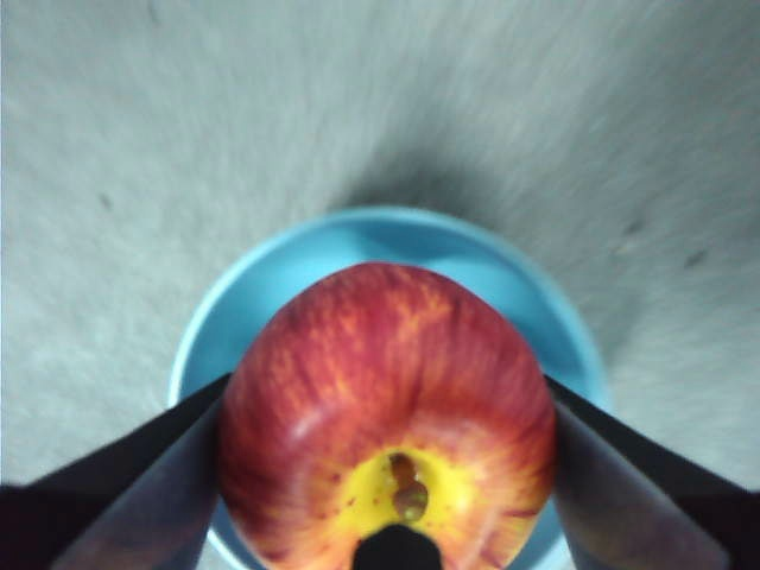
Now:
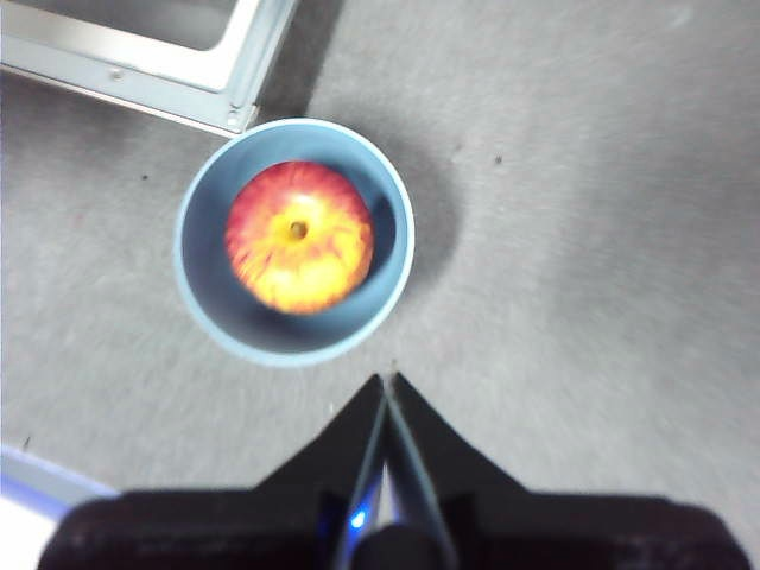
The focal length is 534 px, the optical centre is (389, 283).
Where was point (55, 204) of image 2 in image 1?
out of view
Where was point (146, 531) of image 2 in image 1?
on the gripper
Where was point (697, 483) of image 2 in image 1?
out of view
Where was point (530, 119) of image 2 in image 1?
out of view
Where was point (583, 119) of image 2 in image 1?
out of view
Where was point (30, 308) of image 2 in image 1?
out of view
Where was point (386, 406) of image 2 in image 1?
on the gripper
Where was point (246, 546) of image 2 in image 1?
on the gripper
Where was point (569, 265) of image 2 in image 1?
out of view
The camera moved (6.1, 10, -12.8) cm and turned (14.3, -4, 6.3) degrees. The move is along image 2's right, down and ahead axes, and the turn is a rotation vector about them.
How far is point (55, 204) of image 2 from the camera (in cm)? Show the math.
Same point in image 1: out of view, so can't triangulate
Estimated depth ≈ 34.9 cm
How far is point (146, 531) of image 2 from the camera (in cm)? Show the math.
Same point in image 1: it moves with the camera, so can't triangulate
Estimated depth ≈ 5.2 cm
